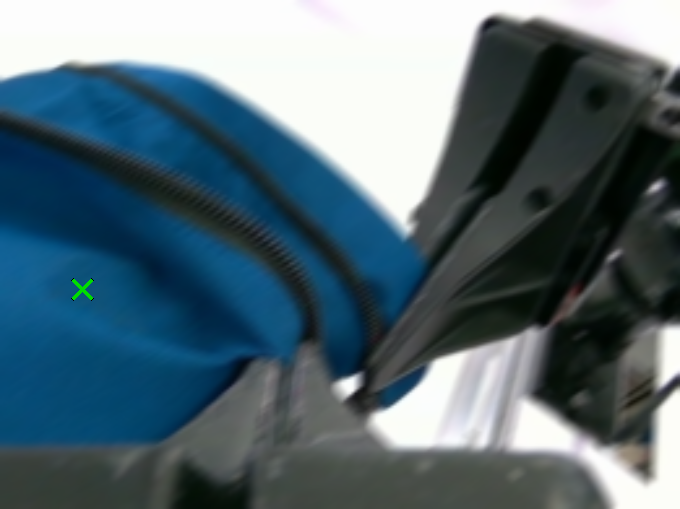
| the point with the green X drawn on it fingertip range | 5.5 centimetres. |
